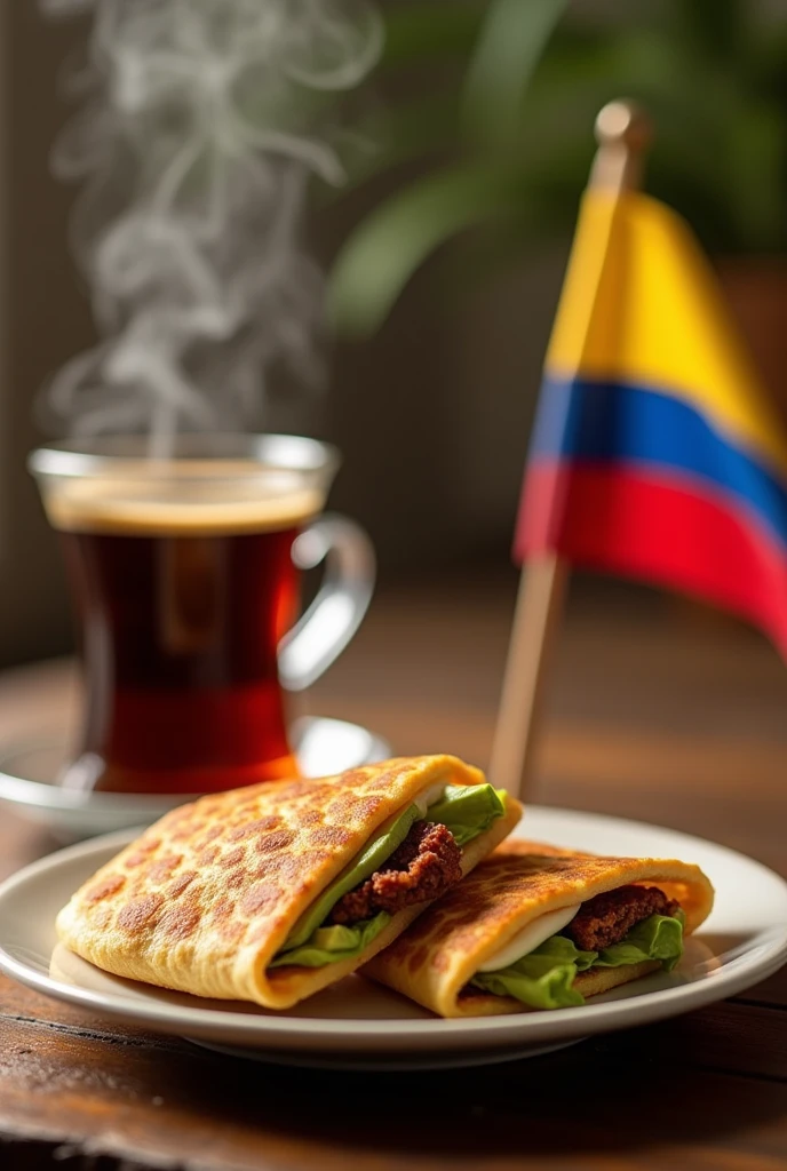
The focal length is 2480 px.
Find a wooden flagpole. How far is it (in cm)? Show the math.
Pixel: (550, 566)
Edges: (508, 790), (626, 102)
Size in the image = sqrt((626 - 508)^2 + (790 - 102)^2) = 698 px
True size ≈ 23.1 cm
Distance from the camera = focal length * true size / size in the image = 2480 * 23.1 / 698 = 82.1 cm
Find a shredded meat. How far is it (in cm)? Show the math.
Pixel: (405, 875)
Edges: (332, 922), (454, 842)
Size in the image = sqrt((454 - 332)^2 + (922 - 842)^2) = 146 px
True size ≈ 3.0 cm
Distance from the camera = focal length * true size / size in the image = 2480 * 3.0 / 146 = 51.0 cm
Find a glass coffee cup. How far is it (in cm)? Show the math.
Pixel: (198, 603)
Edges: (181, 793), (215, 435)
Size in the image = sqrt((215 - 181)^2 + (793 - 435)^2) = 360 px
True size ≈ 10.6 cm
Distance from the camera = focal length * true size / size in the image = 2480 * 10.6 / 360 = 73.0 cm
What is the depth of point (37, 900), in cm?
56.8
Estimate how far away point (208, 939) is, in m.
0.50
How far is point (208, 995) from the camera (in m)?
0.50
